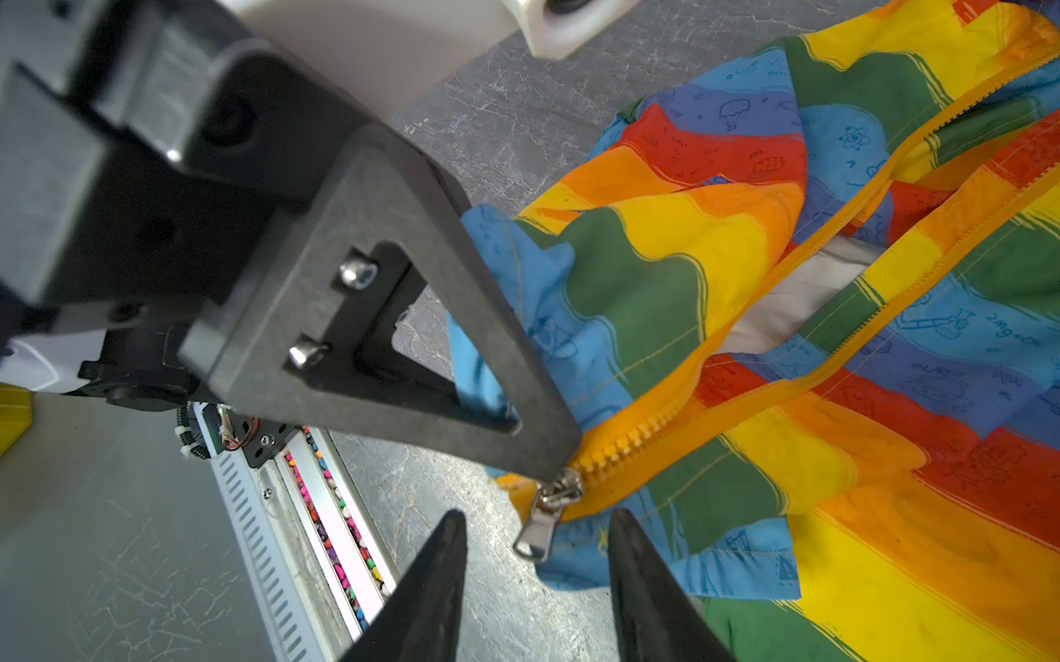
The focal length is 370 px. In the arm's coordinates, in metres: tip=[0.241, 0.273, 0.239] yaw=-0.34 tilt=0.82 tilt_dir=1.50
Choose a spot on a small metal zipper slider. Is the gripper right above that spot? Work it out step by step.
Small metal zipper slider: pixel (565, 492)
Where the gripper would land: (531, 531)
Gap right in the image: about 0.010 m
Gap up in the image: about 0.009 m
Image right, in the arm's axes = (cos(yaw), sin(yaw)) = (cos(-0.34), sin(-0.34)) = (0.943, -0.333)
Image up, in the arm's axes = (-sin(yaw), cos(yaw)) = (0.333, 0.943)
Move = gap right * image right + gap up * image up = 0.010 * (0.943, -0.333) + 0.009 * (0.333, 0.943) = (0.012, 0.005) m
Target = tip + move = (0.241, 0.273) + (0.012, 0.005) = (0.253, 0.278) m
Distance to move = sqrt(0.012^2 + 0.005^2) = 0.013 m
Lined up (within 0.02 m)? 0.013 < 0.02, so yes
